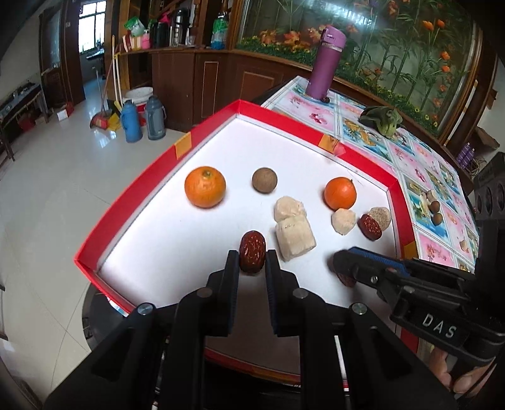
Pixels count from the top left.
1. For the log: distance between the red-rimmed white tray at pixel (133, 196) and the purple bottle at pixel (325, 63)?
50.7 cm
2. distance from camera to the red date?
16.2 cm
3. What's the grasp width for the brown longan?
2.2 cm
4. Find the distance between the green vegetable and the camera.
36.4 cm
5. The brown longan or the purple bottle: which one is farther away from the camera?
the purple bottle
6. So how far away from us is the red-rimmed white tray in this picture?
12.1 cm
